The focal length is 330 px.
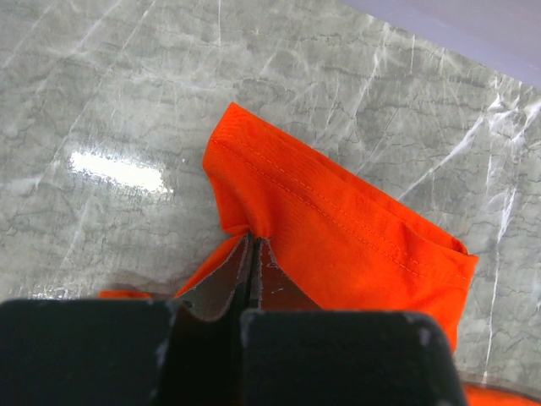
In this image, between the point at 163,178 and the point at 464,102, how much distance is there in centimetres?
16.1

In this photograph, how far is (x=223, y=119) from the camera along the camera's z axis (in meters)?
0.15

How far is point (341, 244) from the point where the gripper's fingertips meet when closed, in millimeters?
44

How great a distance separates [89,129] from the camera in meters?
0.14

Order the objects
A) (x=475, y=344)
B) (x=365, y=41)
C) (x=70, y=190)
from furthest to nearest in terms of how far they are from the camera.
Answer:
(x=475, y=344)
(x=365, y=41)
(x=70, y=190)

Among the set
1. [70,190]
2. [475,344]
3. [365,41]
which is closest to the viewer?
[70,190]

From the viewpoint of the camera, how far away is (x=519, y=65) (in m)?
0.18

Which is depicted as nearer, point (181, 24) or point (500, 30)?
point (181, 24)

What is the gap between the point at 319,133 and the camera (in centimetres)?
16.1

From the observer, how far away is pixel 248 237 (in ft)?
0.48

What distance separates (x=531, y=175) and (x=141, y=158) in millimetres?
213

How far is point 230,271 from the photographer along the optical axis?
0.333 ft

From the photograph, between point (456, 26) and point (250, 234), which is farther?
point (456, 26)

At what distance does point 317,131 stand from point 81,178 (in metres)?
0.11

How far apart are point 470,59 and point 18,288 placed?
0.803 ft

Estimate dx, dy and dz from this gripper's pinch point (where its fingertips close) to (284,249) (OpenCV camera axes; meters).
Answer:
(0.013, 0.003, 0.009)

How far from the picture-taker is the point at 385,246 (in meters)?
0.17

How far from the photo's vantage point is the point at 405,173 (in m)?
0.17

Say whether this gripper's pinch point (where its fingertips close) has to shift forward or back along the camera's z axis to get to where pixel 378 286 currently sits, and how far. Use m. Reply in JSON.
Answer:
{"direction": "forward", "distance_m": 0.019}

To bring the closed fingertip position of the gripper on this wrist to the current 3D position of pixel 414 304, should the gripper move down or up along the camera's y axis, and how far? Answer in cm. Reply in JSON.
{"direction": "down", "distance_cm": 3.5}

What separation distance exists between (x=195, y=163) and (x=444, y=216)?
13.4 centimetres

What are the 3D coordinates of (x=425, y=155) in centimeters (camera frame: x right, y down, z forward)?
(8.3, -2.6, 17.4)

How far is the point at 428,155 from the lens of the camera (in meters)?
0.17

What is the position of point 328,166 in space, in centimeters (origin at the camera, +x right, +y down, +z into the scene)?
(2.9, -1.9, 16.1)

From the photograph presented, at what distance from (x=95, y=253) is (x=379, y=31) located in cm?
17.0

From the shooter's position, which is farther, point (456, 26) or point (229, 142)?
point (456, 26)

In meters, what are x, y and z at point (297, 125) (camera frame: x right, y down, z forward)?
(0.013, -0.038, 0.158)
